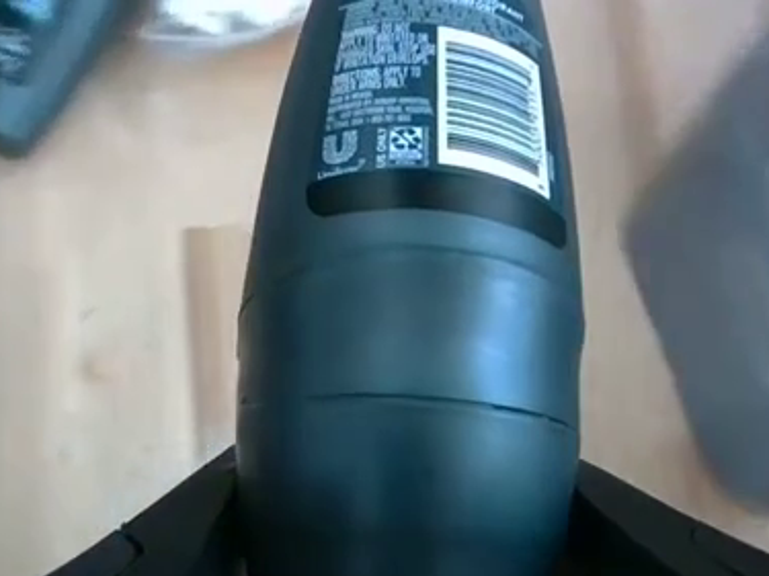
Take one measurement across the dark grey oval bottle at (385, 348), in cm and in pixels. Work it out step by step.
Actual span ≈ 4.1 cm
Edges: (238, 348), (579, 348)
Apparent span = 579 - 238 = 341 px
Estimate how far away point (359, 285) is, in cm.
7.3
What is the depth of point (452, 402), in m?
0.071
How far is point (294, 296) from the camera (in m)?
0.076
